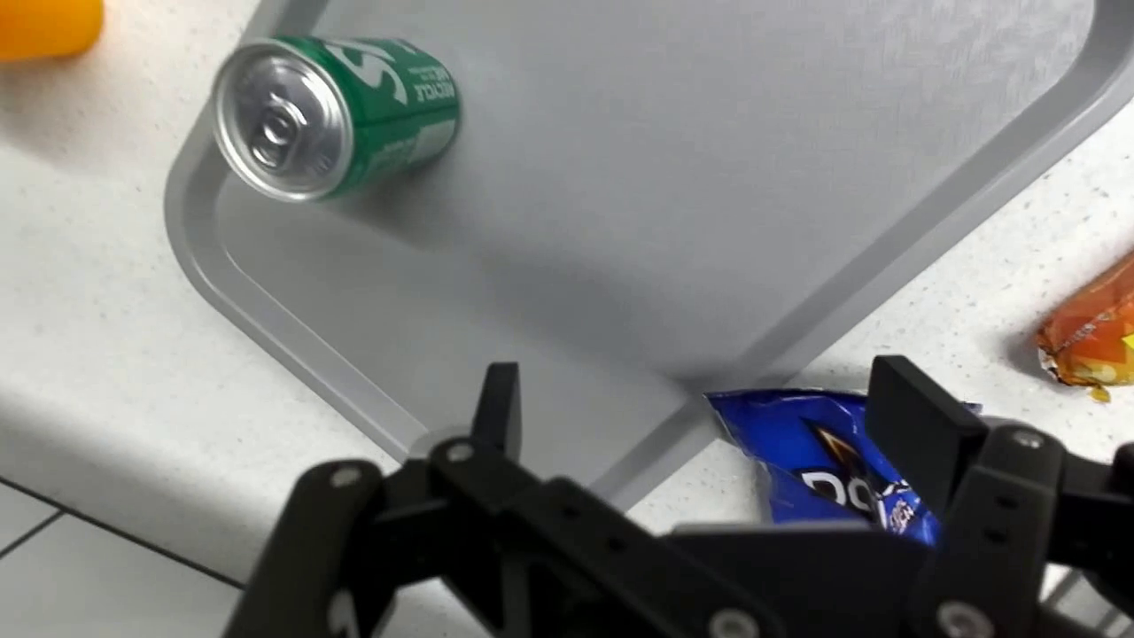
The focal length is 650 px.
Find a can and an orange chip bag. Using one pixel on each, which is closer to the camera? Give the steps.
Can: at (337, 109), depth ~ 22.1 cm
Orange chip bag: at (1084, 339), depth ~ 28.7 cm
Compare the depths: 22.1 < 28.7
Closer: can
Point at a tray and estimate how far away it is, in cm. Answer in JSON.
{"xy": [726, 158], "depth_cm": 30.1}
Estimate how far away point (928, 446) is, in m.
0.13
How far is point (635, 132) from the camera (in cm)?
30.5
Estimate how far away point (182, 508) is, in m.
0.45
